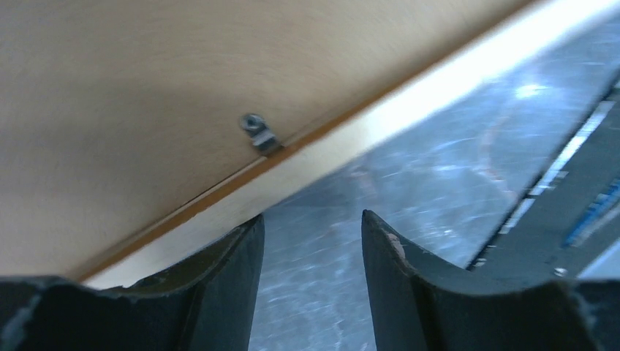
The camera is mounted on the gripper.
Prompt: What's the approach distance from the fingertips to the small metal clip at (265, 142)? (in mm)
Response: 7 mm.

